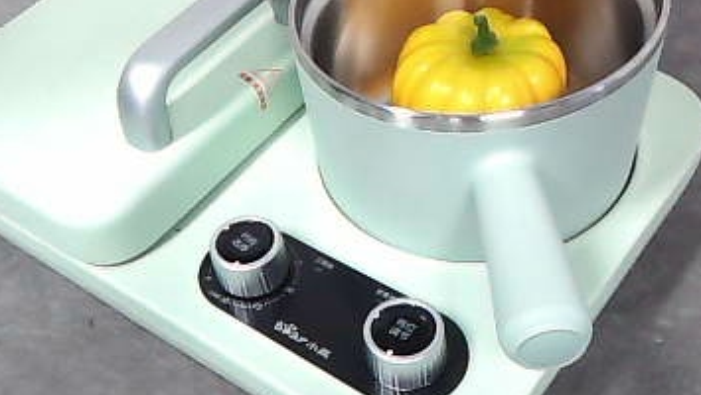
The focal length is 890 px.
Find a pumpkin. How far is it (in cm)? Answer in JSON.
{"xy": [480, 62], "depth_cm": 39.9}
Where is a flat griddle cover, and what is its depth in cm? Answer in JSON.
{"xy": [87, 97], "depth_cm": 44.6}
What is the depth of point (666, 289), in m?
0.44
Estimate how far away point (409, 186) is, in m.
0.37
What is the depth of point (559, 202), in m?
0.37
